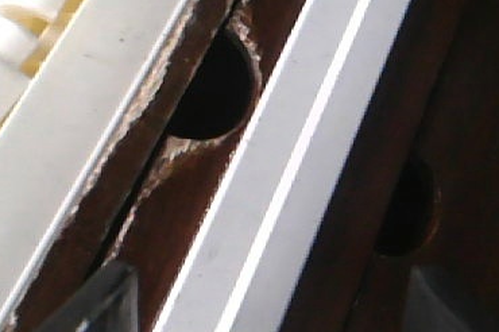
Measured along the approach axis, the fingertips are short of the white curved handle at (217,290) by 5.9 centimetres.
To reach the white curved handle, the hand has to go left.
